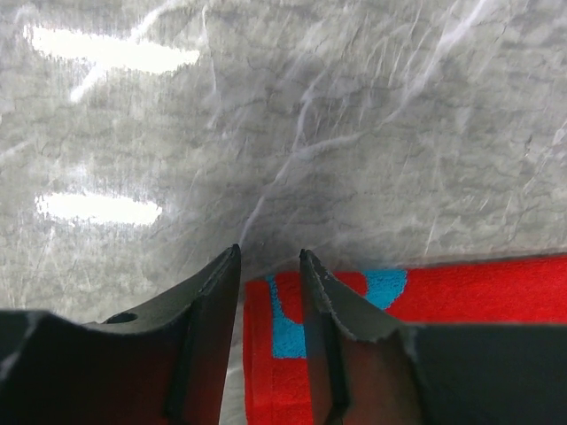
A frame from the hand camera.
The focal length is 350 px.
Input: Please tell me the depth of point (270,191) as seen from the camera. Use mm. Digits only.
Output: 146
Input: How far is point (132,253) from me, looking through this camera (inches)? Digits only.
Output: 5.7
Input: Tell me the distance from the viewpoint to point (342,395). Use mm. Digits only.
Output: 62
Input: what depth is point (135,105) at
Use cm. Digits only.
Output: 12.6
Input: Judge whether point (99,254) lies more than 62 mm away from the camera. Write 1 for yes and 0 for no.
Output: 1
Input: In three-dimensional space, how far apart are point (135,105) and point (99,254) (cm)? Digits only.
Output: 6.2
